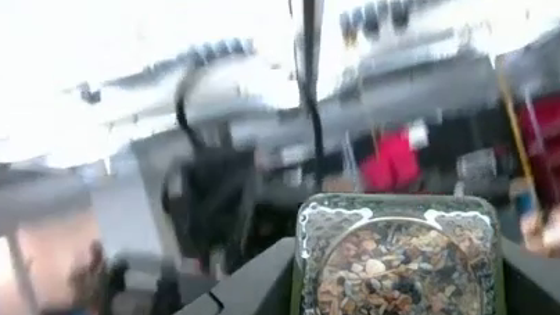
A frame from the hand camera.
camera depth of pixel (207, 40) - 4.30 m
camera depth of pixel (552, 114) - 4.27 m
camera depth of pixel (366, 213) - 0.09 m
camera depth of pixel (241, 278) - 0.08 m
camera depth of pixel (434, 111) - 4.66 m
